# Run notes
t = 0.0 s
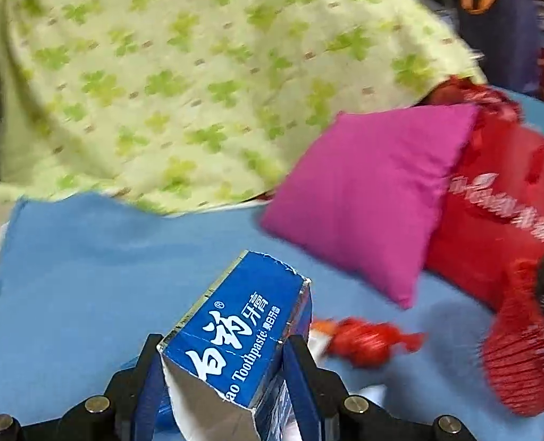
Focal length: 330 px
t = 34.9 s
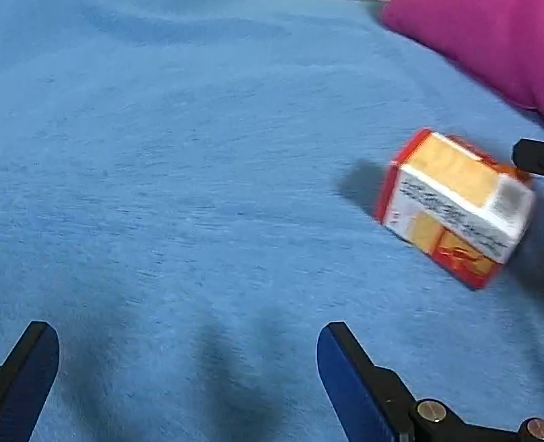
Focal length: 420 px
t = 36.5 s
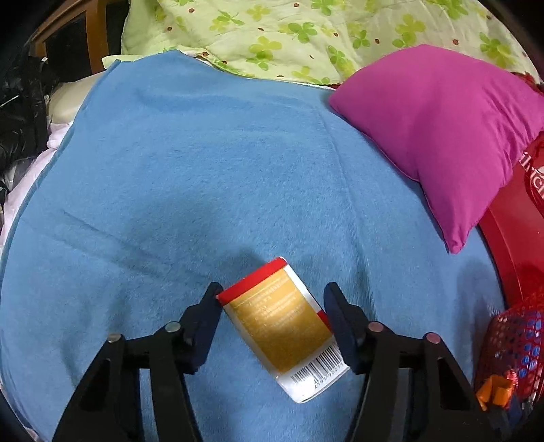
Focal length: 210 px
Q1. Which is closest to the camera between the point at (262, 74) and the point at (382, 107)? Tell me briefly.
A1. Should be the point at (382, 107).

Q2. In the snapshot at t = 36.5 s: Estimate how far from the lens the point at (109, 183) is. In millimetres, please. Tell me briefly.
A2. About 196 mm.

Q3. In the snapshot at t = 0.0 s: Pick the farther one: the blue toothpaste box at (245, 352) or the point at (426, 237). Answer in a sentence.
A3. The point at (426, 237) is deeper.

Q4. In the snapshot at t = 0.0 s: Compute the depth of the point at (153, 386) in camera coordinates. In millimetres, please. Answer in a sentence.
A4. It's roughly 89 mm from the lens.

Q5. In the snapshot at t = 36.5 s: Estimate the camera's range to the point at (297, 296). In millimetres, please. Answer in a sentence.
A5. The depth is 110 mm.

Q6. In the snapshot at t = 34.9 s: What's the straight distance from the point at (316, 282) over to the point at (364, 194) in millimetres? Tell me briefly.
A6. Around 80 mm.

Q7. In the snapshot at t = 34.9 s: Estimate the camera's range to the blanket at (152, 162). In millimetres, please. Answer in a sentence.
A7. The camera is 273 mm from the blanket at (152, 162).

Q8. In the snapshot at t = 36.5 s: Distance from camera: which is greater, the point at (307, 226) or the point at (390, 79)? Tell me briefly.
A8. Probably the point at (390, 79).

